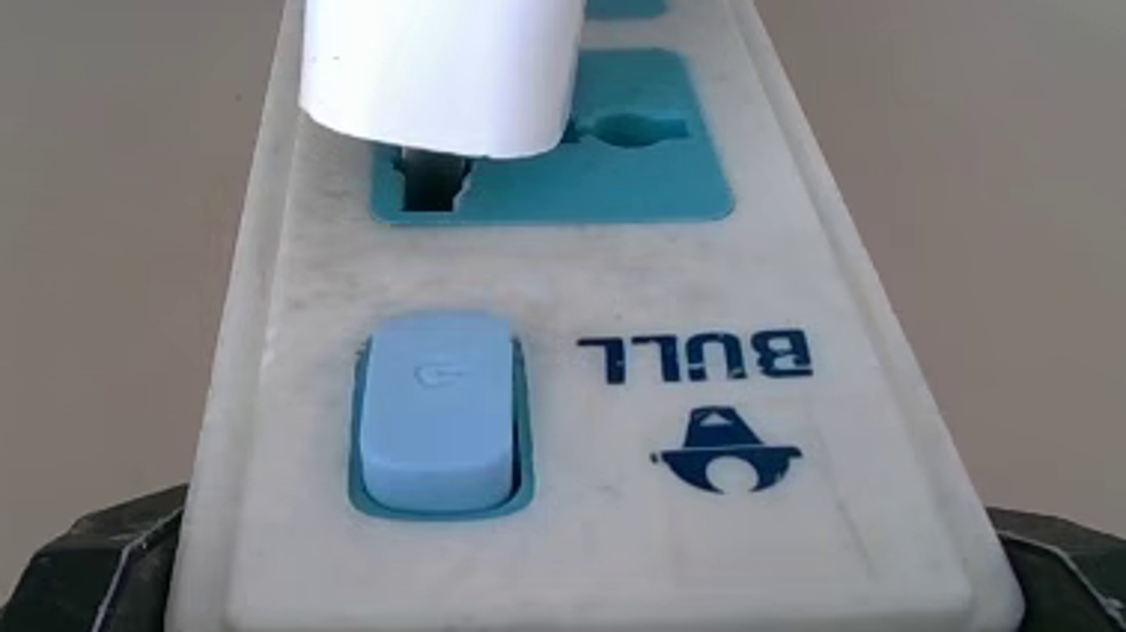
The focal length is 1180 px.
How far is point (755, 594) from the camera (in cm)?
7.4
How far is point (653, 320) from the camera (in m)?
0.092
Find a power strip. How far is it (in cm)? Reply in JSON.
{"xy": [734, 564], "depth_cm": 7.5}
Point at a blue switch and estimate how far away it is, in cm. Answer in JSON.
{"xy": [436, 445], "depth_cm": 7.8}
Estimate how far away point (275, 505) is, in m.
0.079
